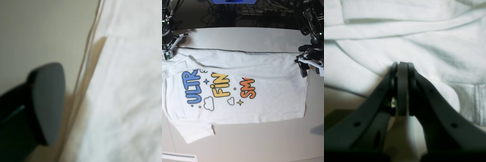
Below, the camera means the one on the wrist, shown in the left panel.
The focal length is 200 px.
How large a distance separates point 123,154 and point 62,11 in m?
0.176

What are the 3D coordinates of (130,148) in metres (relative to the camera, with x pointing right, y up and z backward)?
(0.048, -0.065, -0.182)

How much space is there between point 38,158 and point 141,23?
18.0 cm

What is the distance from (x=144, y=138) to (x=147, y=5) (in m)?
0.155

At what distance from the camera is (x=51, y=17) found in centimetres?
24.3

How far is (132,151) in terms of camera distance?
0.592 ft

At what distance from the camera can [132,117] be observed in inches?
7.52

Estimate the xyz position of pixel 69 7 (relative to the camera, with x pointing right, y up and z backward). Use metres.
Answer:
(-0.012, 0.087, -0.244)

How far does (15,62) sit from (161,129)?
0.168 meters

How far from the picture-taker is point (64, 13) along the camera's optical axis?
24.2 cm

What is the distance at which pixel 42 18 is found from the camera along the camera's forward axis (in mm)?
244

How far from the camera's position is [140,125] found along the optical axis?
0.613 ft

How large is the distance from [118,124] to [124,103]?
0.022 m

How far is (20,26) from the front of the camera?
244mm

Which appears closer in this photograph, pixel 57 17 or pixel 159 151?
pixel 159 151

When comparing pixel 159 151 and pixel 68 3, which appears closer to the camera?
pixel 159 151

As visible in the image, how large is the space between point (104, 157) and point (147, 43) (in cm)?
13.1

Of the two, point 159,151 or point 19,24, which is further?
point 19,24

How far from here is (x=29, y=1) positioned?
0.254 m

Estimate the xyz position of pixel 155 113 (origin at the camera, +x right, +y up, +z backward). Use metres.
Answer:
(0.075, -0.033, -0.187)

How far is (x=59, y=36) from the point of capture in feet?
0.763
